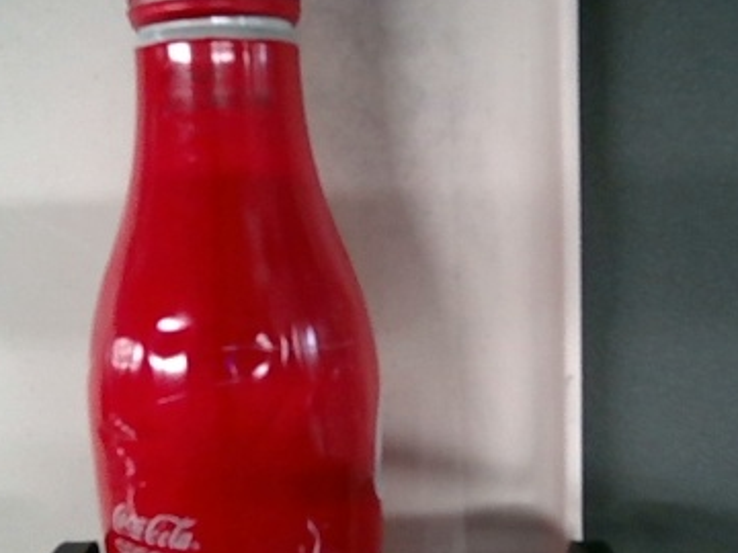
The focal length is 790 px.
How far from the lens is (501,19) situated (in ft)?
0.521

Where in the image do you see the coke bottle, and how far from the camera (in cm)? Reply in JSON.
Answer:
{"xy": [236, 388], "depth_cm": 12.1}

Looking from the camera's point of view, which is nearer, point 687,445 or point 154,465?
point 154,465

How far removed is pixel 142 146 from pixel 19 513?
114mm

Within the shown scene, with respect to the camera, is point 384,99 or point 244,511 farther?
point 384,99

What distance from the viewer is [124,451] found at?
125mm

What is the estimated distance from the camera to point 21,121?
0.590 ft

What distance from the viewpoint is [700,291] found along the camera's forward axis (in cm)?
16.0

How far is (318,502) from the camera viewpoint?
12.8 cm

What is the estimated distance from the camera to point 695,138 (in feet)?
0.513

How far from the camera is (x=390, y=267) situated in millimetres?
170

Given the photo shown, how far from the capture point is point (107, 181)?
0.585ft

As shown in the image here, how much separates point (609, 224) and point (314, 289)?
68mm

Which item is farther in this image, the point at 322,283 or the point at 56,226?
the point at 56,226

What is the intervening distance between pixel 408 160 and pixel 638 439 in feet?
0.252

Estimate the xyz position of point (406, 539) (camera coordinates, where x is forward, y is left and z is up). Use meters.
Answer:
(0.179, -0.009, -0.060)

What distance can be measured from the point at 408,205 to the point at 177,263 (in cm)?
6.0

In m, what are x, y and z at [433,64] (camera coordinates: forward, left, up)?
(0.162, -0.013, 0.044)
